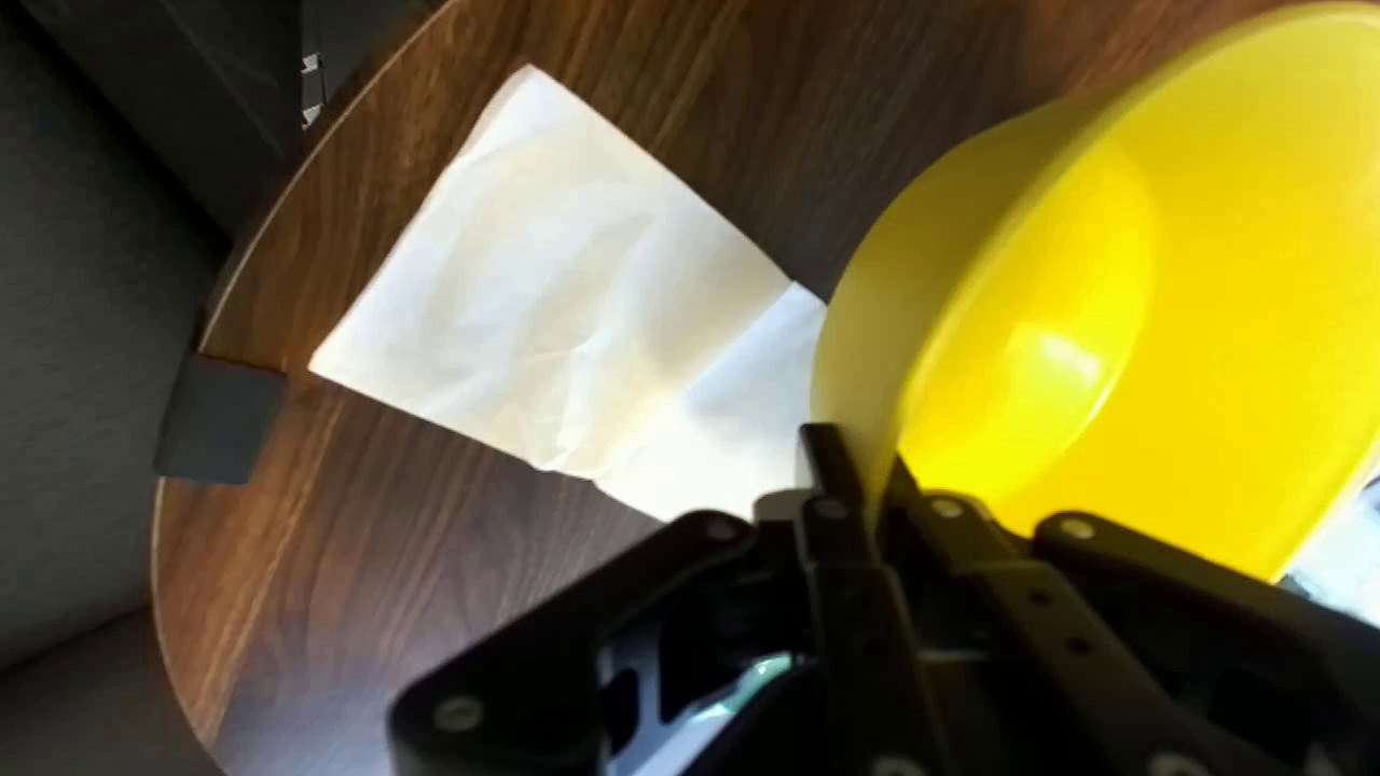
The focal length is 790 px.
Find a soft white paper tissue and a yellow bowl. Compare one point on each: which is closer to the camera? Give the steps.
Soft white paper tissue: at (577, 324), depth ~ 28.4 cm
Yellow bowl: at (1100, 351), depth ~ 22.9 cm
Depths: 22.9 < 28.4
Answer: yellow bowl
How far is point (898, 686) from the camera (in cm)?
7.9
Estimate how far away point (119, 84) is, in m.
1.039
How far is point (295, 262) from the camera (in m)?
0.236
